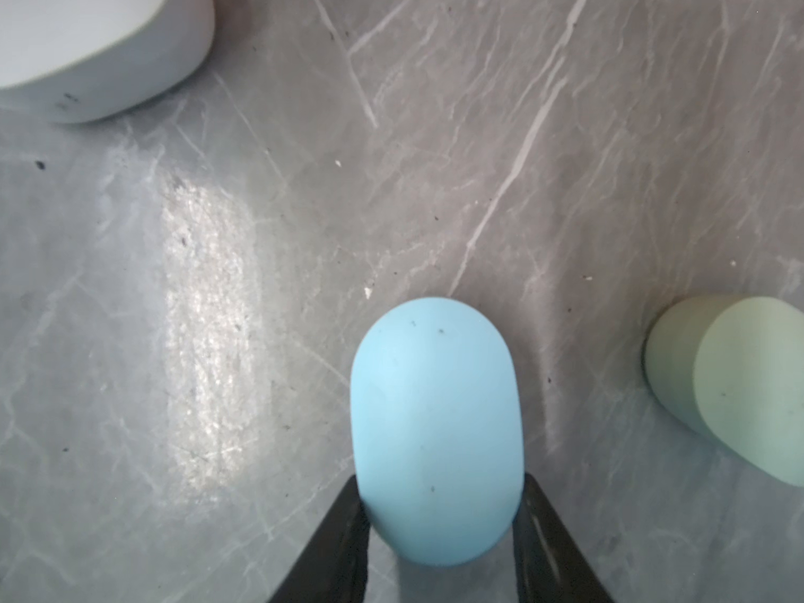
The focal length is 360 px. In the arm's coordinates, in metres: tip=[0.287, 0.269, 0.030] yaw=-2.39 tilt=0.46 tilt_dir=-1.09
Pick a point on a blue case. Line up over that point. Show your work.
Blue case: pixel (435, 420)
Going straight down, the gripper lands at: (438, 491)
Error right in the image ≈ -0.003 m
Error up in the image ≈ 0.023 m
Image right, in the arm's axes = (cos(yaw), sin(yaw)) = (cos(-2.39), sin(-2.39)) = (-0.731, -0.683)
Image up, in the arm's axes = (-sin(yaw), cos(yaw)) = (0.683, -0.731)
Move = error right · image right + error up · image up = -0.003 · (-0.731, -0.683) + 0.023 · (0.683, -0.731) = (0.018, -0.015) m
Goal = tip + move = (0.287, 0.269) + (0.018, -0.015) = (0.305, 0.254) m
Distance to move = √(0.018² + (-0.015)²) = 0.023 m
Lined up before the move (within 0.02 m)? 0.023 ≥ 0.02, so no
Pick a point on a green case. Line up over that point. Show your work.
Green case: pixel (770, 387)
Going straight down, the gripper lands at: (438, 491)
Error right in the image ≈ 0.088 m
Error up in the image ≈ 0.026 m
Image right, in the arm's axes = (cos(yaw), sin(yaw)) = (cos(-2.39), sin(-2.39)) = (-0.731, -0.683)
Image up, in the arm's axes = (-sin(yaw), cos(yaw)) = (0.683, -0.731)
Move = error right · image right + error up · image up = 0.088 · (-0.731, -0.683) + 0.026 · (0.683, -0.731) = (-0.047, -0.079) m
Goal = tip + move = (0.287, 0.269) + (-0.047, -0.079) = (0.240, 0.190) m
Distance to move = √((-0.047)² + (-0.079)²) = 0.092 m
Lined up before the move (within 0.02 m)? 0.092 ≥ 0.02, so no
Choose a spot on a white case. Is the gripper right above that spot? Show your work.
White case: pixel (70, 40)
Going straight down, the gripper lands at: (438, 491)
Error right in the image ≈ -0.078 m
Error up in the image ≈ 0.099 m
Image right, in the arm's axes = (cos(yaw), sin(yaw)) = (cos(-2.39), sin(-2.39)) = (-0.731, -0.683)
Image up, in the arm's axes = (-sin(yaw), cos(yaw)) = (0.683, -0.731)
Move = error right · image right + error up · image up = -0.078 · (-0.731, -0.683) + 0.099 · (0.683, -0.731) = (0.125, -0.019) m
Goal = tip + move = (0.287, 0.269) + (0.125, -0.019) = (0.412, 0.250) m
Distance to move = √(0.125² + (-0.019)²) = 0.126 m
Lined up (within 0.02 m)? 0.126 ≥ 0.02, so no
